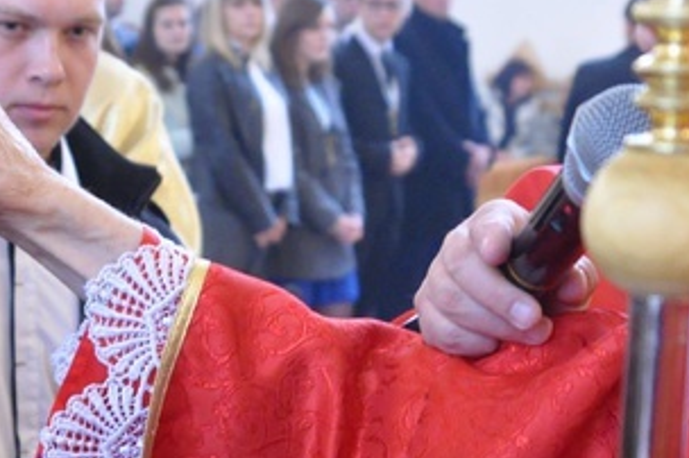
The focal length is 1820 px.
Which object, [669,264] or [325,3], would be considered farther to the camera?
[325,3]

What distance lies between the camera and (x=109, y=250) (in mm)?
1745

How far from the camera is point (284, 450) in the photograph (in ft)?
5.56

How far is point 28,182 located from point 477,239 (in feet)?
1.44

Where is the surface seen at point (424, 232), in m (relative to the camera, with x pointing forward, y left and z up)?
(9.01, -0.39, -0.02)

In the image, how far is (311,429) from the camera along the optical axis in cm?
169

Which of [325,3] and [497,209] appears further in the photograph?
[325,3]

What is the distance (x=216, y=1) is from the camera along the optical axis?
24.9 ft

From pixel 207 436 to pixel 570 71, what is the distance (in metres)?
13.1

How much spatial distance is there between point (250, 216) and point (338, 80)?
154 centimetres

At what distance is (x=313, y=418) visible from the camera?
1.69 metres

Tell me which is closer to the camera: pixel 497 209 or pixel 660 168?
pixel 660 168

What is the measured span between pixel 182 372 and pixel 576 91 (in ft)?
18.1

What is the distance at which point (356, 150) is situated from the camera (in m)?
8.51

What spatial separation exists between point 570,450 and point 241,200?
5619mm

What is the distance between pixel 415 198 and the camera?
9.01 meters

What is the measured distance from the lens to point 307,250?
7619 millimetres

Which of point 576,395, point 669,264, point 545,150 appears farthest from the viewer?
point 545,150

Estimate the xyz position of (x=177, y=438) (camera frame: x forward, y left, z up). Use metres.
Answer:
(1.70, 0.16, -0.20)

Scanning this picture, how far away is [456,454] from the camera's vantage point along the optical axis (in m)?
1.61

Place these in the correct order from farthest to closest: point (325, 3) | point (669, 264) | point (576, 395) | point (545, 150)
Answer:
point (545, 150)
point (325, 3)
point (576, 395)
point (669, 264)

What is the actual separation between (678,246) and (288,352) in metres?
0.81

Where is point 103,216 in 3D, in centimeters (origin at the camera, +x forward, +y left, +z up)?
(175, 23, 1)
